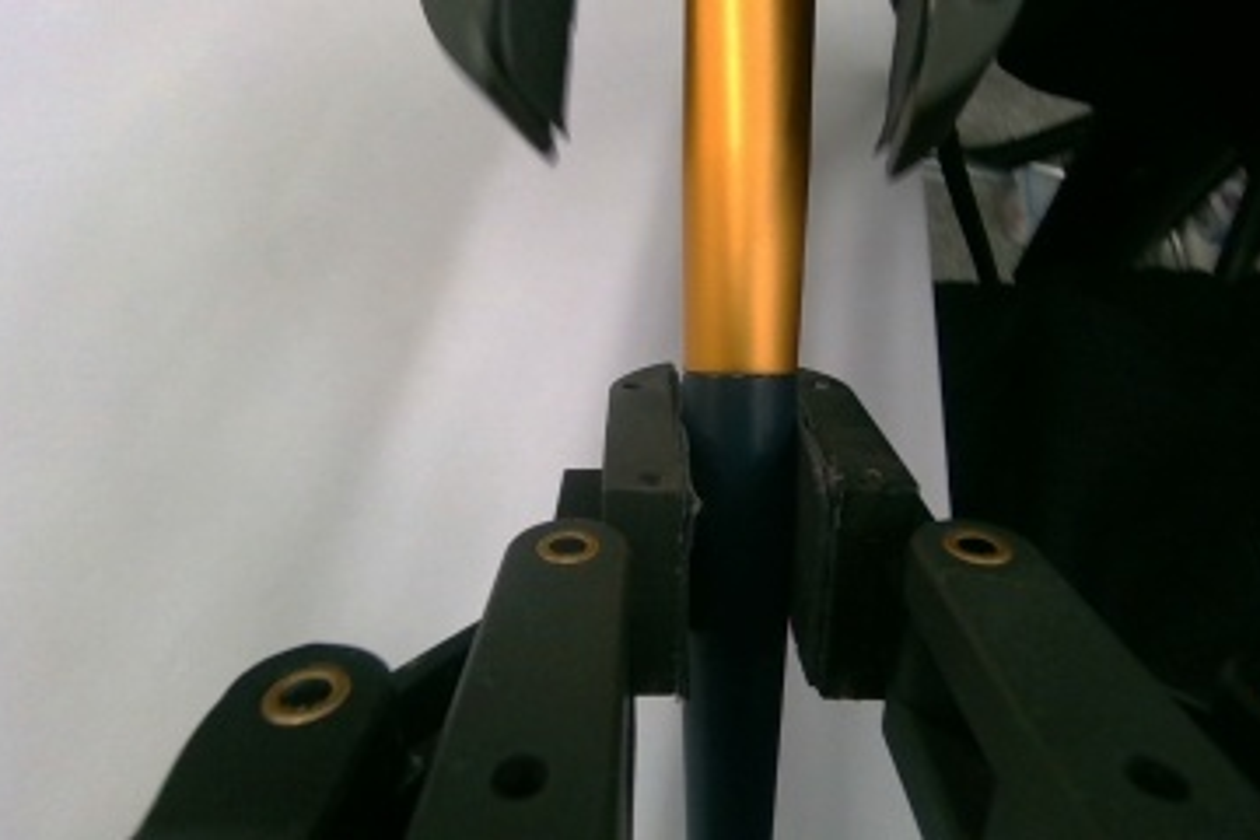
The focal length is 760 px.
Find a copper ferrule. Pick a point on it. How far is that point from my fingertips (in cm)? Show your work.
Where the fingertips would meet: at (712, 470), depth ≈ 11.4 cm
Copper ferrule: at (747, 61), depth ≈ 7.8 cm
Forward = object depth - fingertip depth = 7.8 - 11.4 = -3.6 cm
Right of the fingertips ≈ 0.1 cm
Down from the fingertips ≈ -4.5 cm
Distance = √(forward² + right² + down²) = √((-3.6)² + 0.1² + (-4.5)²) = 5.8 cm
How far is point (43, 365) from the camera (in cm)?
19.0
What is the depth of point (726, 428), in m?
0.088
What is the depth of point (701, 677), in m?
0.094
